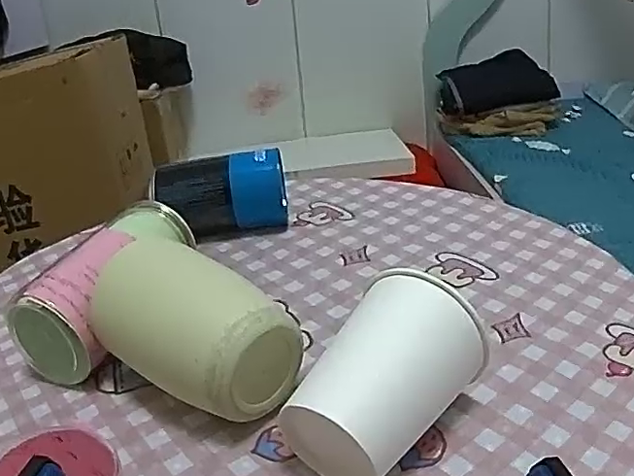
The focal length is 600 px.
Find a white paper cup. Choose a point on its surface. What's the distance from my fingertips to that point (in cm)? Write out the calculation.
Where the fingertips would meet: at (294, 464), depth ≈ 12.9 cm
White paper cup: at (413, 345), depth ≈ 25.7 cm
Ahead = object depth - fingertip depth = 25.7 - 12.9 = 12.8 cm
Right of the fingertips ≈ 5.2 cm
Down from the fingertips ≈ -1.6 cm
Straight-line distance = √(ahead² + right² + down²) = √(12.8² + 5.2² + (-1.6)²) = 13.9 cm
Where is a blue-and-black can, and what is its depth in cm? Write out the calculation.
Location: (223, 195)
Edge pixels: (214, 157), (225, 235)
Size in pixels = √((225 - 214)² + (235 - 157)²) = 79 px
True size ≈ 6.6 cm
Depth = focal length · true size / size in pixels = 600 · 6.6 / 79 = 50.1 cm
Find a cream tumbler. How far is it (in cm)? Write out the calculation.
Location: (175, 314)
Edge pixels: (161, 389), (233, 272)
Size in pixels = √((233 - 161)² + (389 - 272)²) = 137 px
True size ≈ 7.0 cm
Depth = focal length · true size / size in pixels = 600 · 7.0 / 137 = 30.7 cm
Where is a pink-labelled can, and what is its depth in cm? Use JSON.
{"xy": [46, 319], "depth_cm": 32.8}
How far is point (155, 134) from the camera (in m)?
1.43
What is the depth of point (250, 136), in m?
1.78
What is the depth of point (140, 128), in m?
1.30
